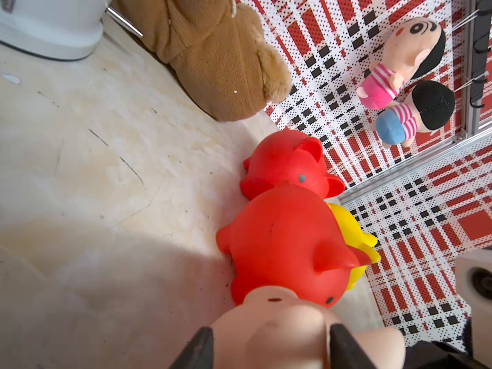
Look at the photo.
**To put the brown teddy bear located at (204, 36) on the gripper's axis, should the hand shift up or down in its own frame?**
up

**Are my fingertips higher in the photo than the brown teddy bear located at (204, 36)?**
No

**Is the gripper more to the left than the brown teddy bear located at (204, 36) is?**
No

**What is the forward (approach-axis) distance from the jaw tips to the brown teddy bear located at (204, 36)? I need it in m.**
0.211

